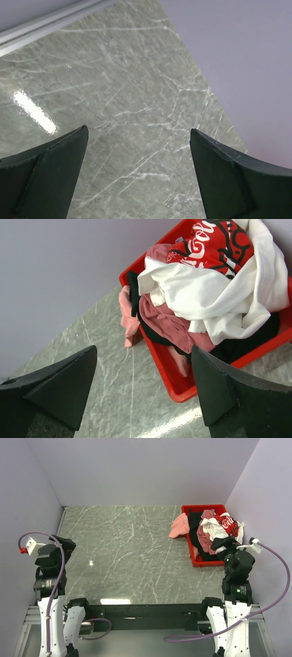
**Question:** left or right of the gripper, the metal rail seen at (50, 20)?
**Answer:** left

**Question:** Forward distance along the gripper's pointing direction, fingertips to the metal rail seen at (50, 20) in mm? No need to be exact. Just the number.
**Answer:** 307

